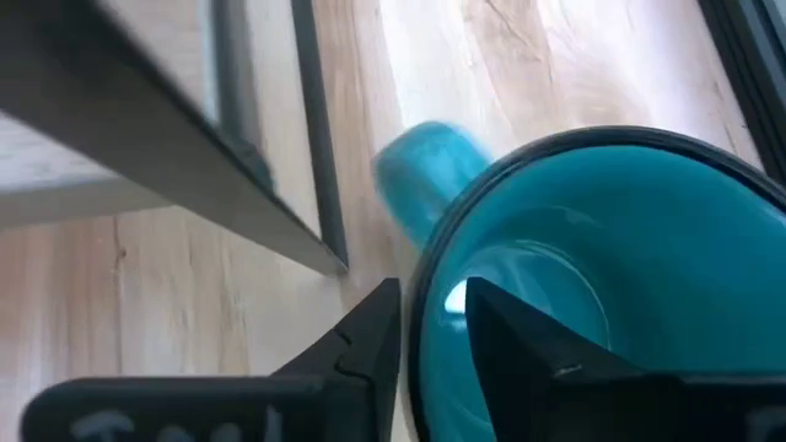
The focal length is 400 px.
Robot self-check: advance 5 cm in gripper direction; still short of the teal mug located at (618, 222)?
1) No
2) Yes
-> 1) No
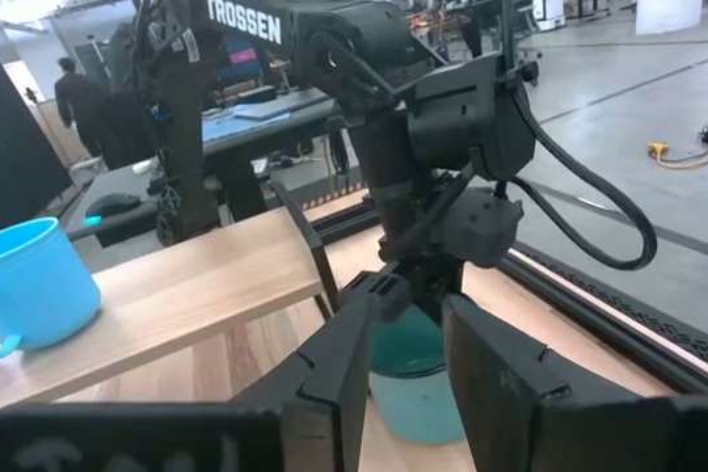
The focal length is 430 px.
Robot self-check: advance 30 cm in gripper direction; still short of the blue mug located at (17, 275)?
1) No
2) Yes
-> 1) No
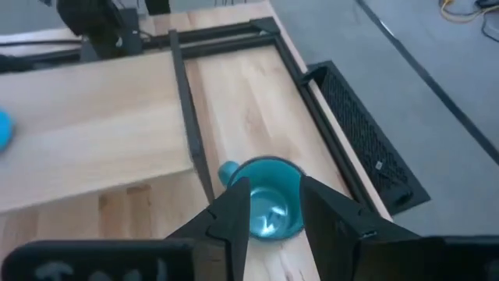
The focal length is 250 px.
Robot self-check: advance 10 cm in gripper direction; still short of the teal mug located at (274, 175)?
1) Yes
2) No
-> 1) Yes
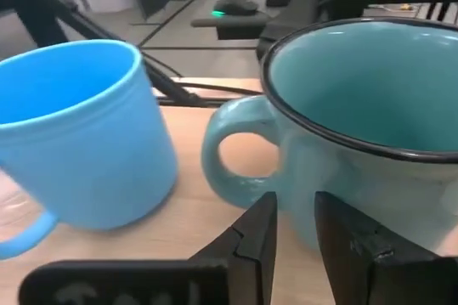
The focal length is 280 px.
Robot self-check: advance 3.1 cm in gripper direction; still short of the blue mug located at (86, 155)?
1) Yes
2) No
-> 2) No
